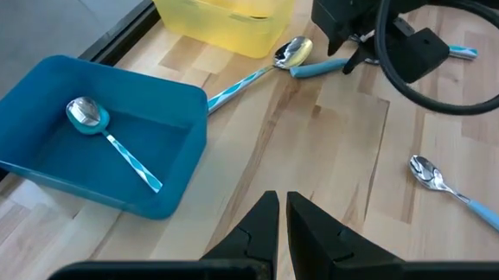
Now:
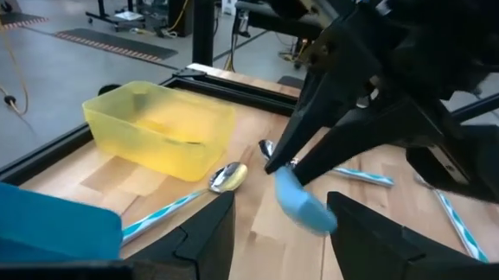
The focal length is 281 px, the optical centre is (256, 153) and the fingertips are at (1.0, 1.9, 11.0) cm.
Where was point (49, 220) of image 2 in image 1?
[147, 96]
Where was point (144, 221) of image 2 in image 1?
[221, 96]
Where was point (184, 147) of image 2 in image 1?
[248, 22]
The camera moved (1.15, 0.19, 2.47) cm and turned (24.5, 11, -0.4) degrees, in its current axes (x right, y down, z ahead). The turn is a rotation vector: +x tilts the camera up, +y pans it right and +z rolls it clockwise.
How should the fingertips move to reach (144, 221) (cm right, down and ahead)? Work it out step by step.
Match in image 1: (221, 96)
Lens distortion: small
Corrected for the turn = (221, 96) rotated by (-24.5, -11, 0.4) degrees = (163, 218)
Shift in x = 163 - 144 = 19 px
Pixels from centre = 163 - 256 = -93 px
Depth = (focal length · move right - pixels from centre · move ahead) / shift = (281 · 1.15 - (-93) · 2.47) / 19 = (323.15 - (-229.71)) / 19 = 552.86 / 19 = 29.1 cm
Right of the camera = (x - centre x) · depth / focal length = (144 - 256) · 29.1 / 281 = -11.6 cm
Down from the camera = (y - centre y) · depth / focal length = (221 - 153) · 29.1 / 281 = 7.0 cm
From the fingertips = (right, down, depth) - fingertips = (-11.6, 7.0, 29.1) - (1.0, 1.9, 11.0) = (-12.6, 5.1, 18.1) cm
Between the fingers? no
